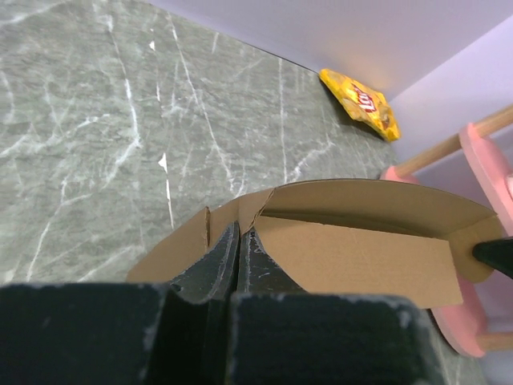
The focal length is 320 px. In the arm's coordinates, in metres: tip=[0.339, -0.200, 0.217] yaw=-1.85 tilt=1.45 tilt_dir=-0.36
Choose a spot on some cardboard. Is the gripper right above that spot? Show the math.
Cardboard: pixel (389, 222)
Spot straight below the gripper: (242, 231)
Gap right in the image ≈ 0.153 m
Gap up in the image ≈ 0.054 m
Image right, in the arm's axes = (cos(yaw), sin(yaw)) = (cos(-1.85), sin(-1.85)) = (-0.276, -0.961)
Image up, in the arm's axes = (-sin(yaw), cos(yaw)) = (0.961, -0.276)
Move = gap right · image right + gap up · image up = 0.153 · (-0.276, -0.961) + 0.054 · (0.961, -0.276) = (0.010, -0.162) m
Target = tip + move = (0.339, -0.200) + (0.010, -0.162) = (0.349, -0.362) m
Length of the move = √(0.010² + (-0.162)²) = 0.162 m
Lined up (within 0.02 m)? 0.162 ≥ 0.02, so no
